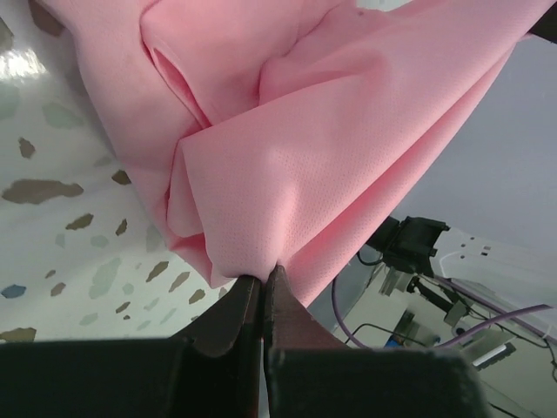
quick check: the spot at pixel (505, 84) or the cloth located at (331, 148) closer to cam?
cloth located at (331, 148)
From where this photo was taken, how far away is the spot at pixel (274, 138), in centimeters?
14.8
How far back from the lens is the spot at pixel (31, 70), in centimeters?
12.2
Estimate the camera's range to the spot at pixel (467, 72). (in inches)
6.5
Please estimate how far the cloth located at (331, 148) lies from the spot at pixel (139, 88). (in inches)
3.4
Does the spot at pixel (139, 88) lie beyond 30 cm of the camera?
no
